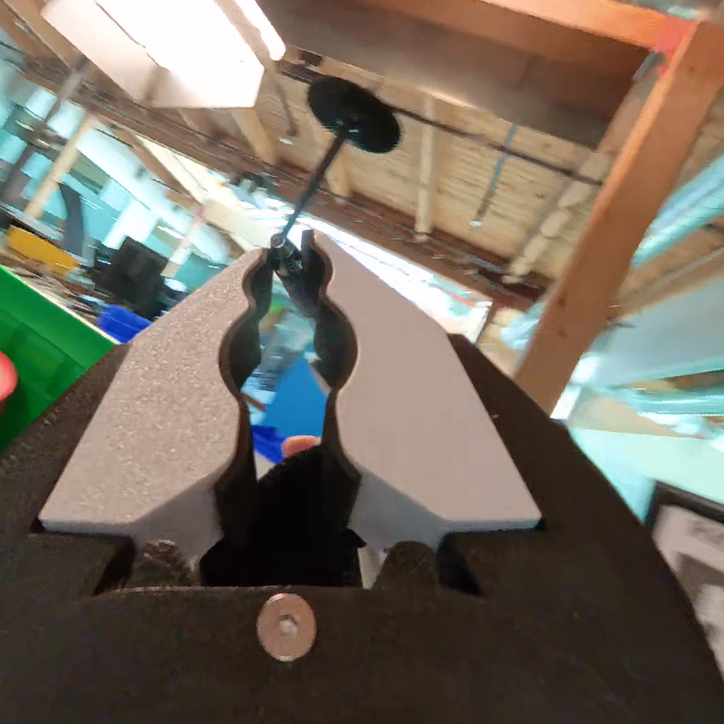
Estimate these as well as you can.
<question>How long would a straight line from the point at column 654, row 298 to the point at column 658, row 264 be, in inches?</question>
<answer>19 in</answer>
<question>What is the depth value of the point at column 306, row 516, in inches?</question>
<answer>5 in</answer>
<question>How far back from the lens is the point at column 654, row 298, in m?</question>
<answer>5.02 m</answer>
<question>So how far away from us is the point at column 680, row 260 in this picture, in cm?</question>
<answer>447 cm</answer>
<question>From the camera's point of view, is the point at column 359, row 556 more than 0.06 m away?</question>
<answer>Yes</answer>
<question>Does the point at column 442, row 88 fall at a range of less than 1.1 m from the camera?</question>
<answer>No</answer>
